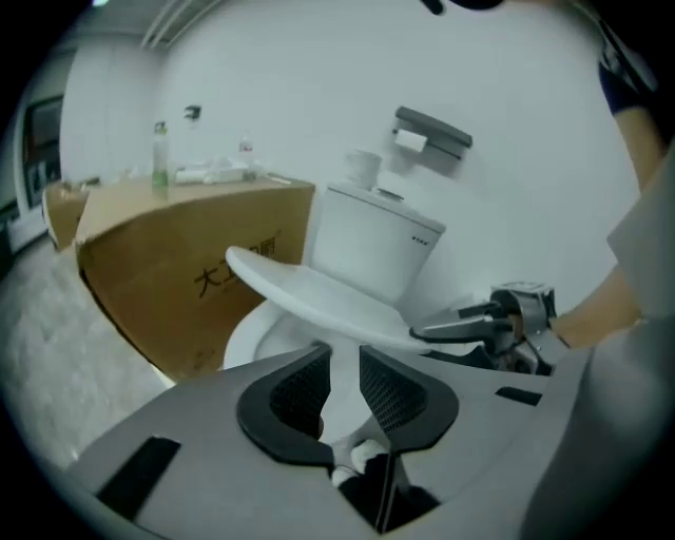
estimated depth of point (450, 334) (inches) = 6.2
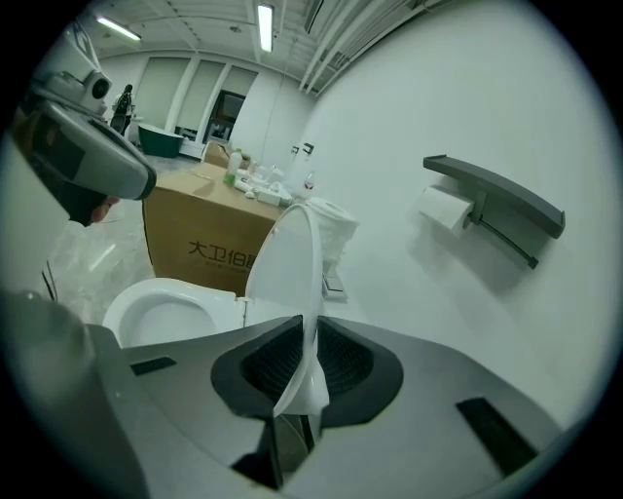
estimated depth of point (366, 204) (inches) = 20.1
